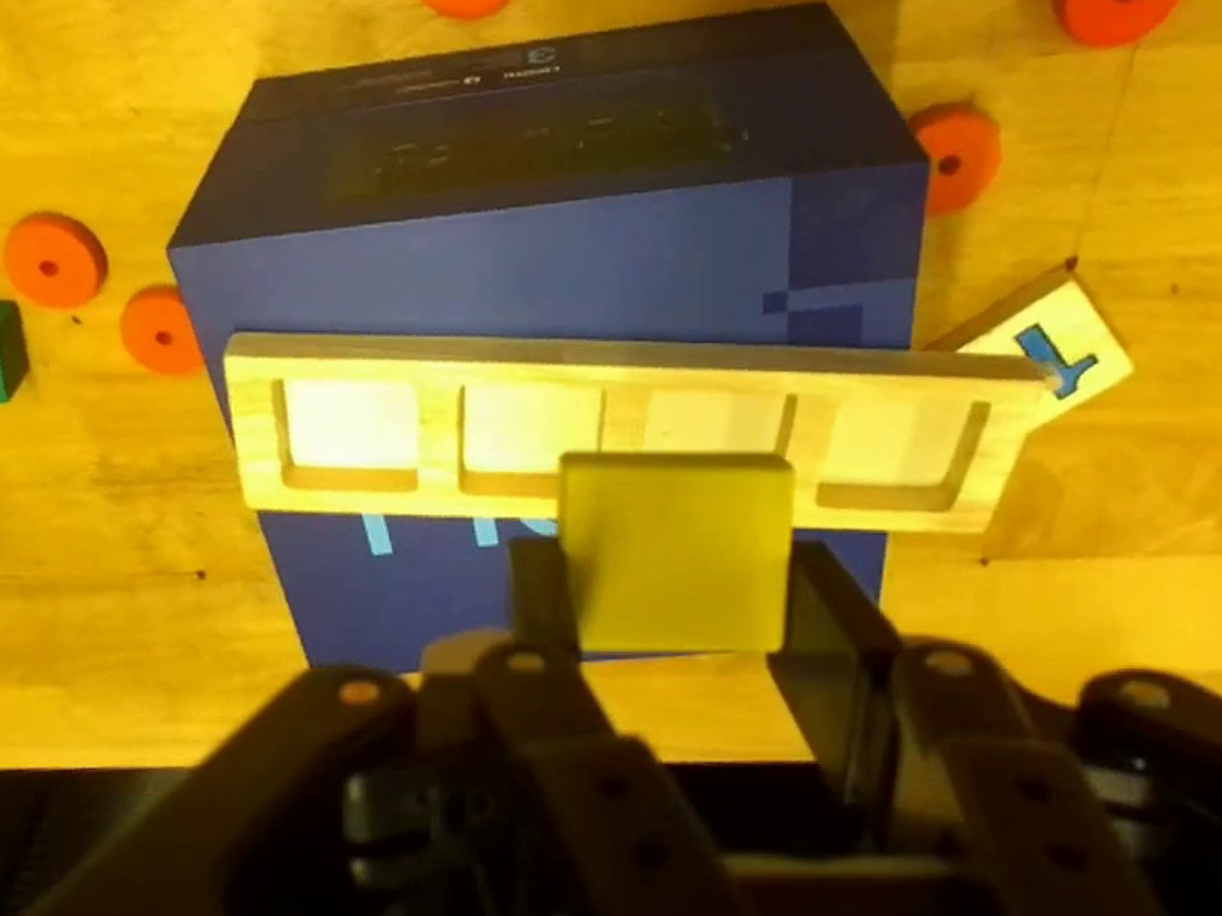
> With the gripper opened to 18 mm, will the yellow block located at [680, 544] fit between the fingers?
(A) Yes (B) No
B
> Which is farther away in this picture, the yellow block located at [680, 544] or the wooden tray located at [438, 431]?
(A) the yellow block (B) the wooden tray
B
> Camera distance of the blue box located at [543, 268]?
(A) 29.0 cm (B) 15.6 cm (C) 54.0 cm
A
